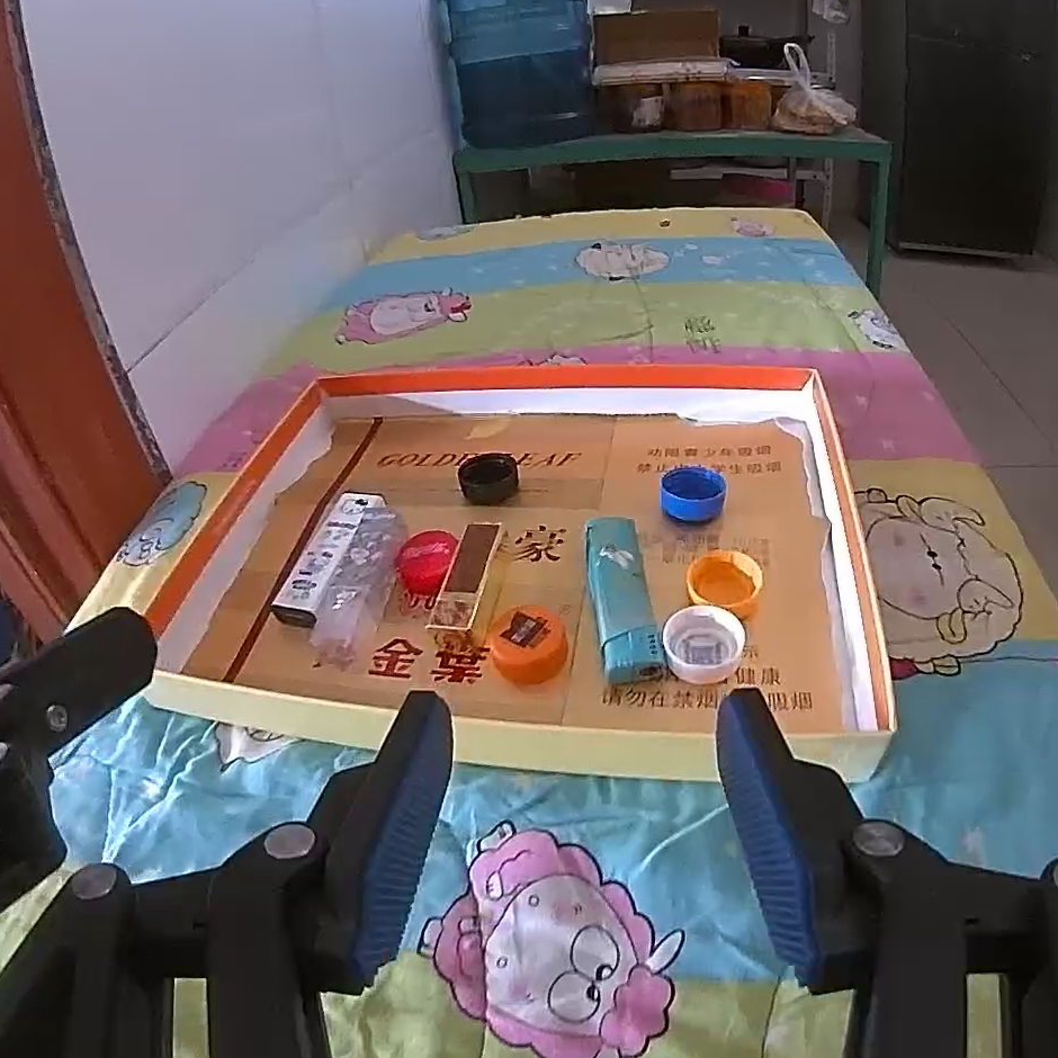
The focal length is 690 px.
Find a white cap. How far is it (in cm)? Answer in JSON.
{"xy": [706, 643], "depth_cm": 25.6}
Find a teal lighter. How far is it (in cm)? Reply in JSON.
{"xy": [611, 546], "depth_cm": 29.0}
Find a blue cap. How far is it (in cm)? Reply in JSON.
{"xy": [693, 495], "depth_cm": 32.6}
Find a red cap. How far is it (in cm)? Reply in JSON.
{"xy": [424, 561], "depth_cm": 29.4}
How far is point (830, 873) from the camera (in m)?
0.07
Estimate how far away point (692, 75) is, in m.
1.06
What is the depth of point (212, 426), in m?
0.45
